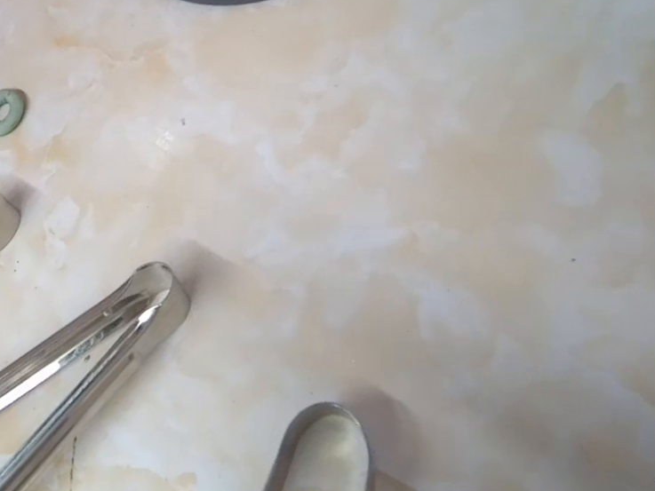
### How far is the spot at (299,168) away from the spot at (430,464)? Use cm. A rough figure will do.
About 10 centimeters, straight-line.

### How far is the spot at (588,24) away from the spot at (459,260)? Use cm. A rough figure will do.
About 9 centimeters, straight-line.

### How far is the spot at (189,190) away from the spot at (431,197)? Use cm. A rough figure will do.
About 8 centimeters, straight-line.

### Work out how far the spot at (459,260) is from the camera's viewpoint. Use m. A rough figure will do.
It's about 0.22 meters away.

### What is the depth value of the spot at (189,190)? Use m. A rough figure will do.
0.23 meters or so.

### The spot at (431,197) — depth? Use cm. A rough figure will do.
The depth is 22 centimeters.

